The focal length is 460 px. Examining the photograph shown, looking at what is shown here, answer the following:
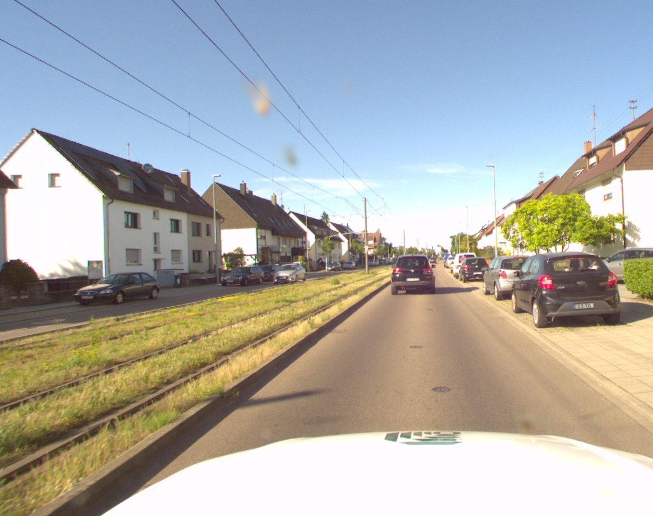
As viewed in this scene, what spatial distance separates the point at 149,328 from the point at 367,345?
593cm

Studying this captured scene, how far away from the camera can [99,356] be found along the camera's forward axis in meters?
7.83

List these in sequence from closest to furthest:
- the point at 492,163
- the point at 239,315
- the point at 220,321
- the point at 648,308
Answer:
the point at 648,308, the point at 220,321, the point at 239,315, the point at 492,163

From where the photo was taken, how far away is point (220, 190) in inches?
2618

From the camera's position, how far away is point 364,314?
41.1 ft

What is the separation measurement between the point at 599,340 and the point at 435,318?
4382 millimetres

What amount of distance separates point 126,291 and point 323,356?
1782 cm

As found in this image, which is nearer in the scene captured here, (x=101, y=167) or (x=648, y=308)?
(x=648, y=308)

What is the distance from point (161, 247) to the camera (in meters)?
43.9

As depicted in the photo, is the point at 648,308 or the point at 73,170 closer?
the point at 648,308

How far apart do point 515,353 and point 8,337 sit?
11.9 metres

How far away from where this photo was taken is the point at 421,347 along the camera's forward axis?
762 centimetres

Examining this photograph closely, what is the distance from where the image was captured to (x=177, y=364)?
23.2 ft

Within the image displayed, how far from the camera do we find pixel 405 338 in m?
8.62

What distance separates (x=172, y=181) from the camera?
53089 mm

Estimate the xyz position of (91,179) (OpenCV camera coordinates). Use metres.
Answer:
(-16.30, -5.62, 37.40)

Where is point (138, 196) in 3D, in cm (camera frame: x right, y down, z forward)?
(-1466, -495, 4145)

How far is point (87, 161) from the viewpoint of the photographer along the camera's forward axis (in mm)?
39753

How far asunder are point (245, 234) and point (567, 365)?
61560 mm

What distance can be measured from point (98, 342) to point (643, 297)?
13.0m

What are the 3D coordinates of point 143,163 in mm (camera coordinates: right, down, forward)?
(-16505, -8797, 48048)

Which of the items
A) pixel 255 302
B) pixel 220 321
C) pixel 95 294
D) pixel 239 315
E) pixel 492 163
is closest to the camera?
pixel 220 321

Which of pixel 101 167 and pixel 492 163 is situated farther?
pixel 101 167
